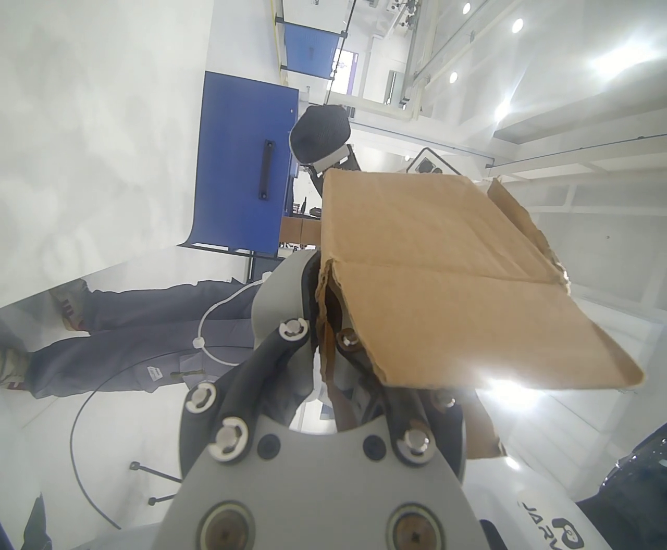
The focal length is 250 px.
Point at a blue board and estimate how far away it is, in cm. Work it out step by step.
Position in the image: (244, 113)
Edges: (234, 248), (252, 81)
Size in the image = sqrt((252 - 234)**2 + (248 - 81)**2) = 168 px
Actual size ~ 39.6 cm
Distance = focal length * actual size / size in the image = 250 * 39.6 / 168 = 58.9 cm
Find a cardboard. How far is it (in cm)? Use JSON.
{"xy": [455, 295], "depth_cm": 9.2}
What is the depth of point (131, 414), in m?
1.549
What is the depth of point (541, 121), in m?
4.185
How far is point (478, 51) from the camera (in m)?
4.402
